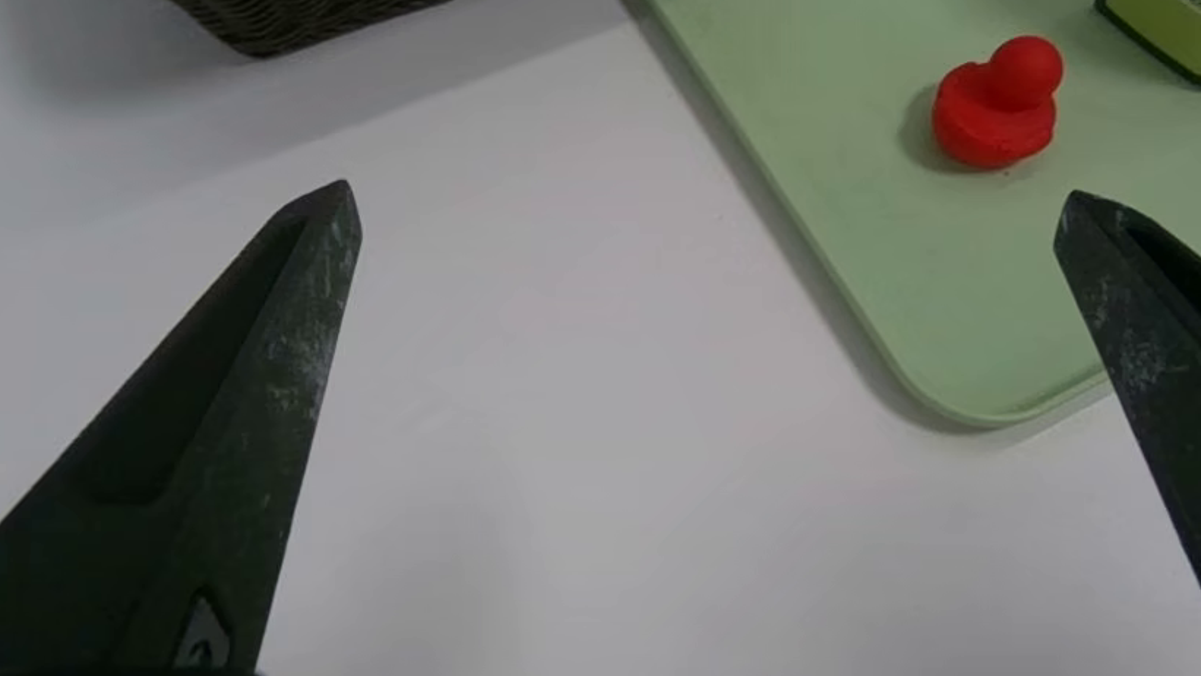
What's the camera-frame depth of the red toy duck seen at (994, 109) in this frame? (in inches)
Maybe 13.8 inches.
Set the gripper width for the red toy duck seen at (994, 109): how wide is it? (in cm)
4.8 centimetres, roughly.
